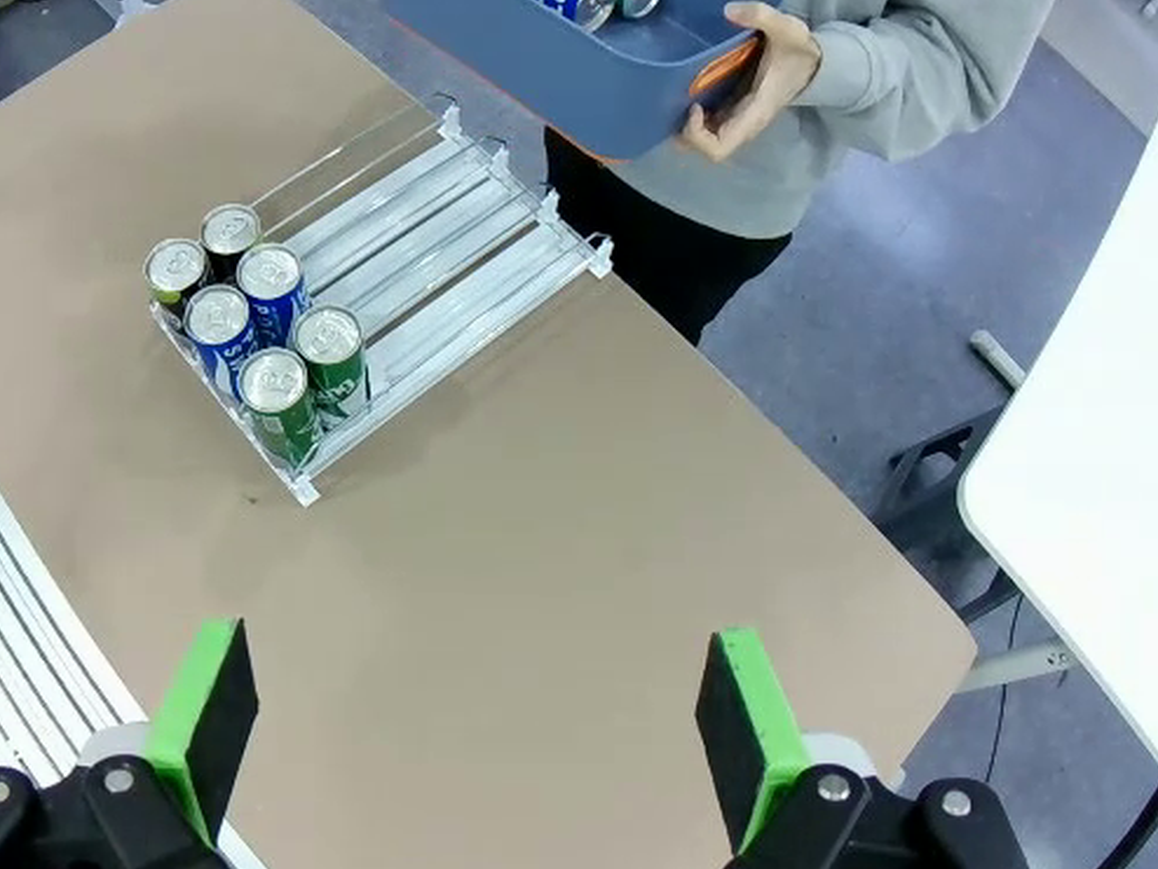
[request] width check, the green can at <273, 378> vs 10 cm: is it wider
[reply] No
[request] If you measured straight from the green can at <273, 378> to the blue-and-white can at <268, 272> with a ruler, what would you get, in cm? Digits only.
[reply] 9.1
